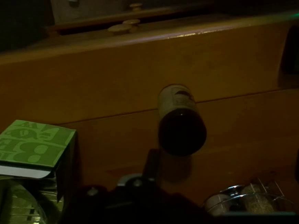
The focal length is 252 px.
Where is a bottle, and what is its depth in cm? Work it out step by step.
Position in the image: (180, 120)
Edge pixels: (159, 120), (202, 120)
Apparent size = 202 - 159 = 43 px
Actual size ≈ 4.1 cm
Distance from the camera = focal length · actual size / apparent size = 252 · 4.1 / 43 = 24.0 cm
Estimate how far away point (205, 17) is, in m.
0.667
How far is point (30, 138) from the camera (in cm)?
27.8
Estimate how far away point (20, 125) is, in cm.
29.4
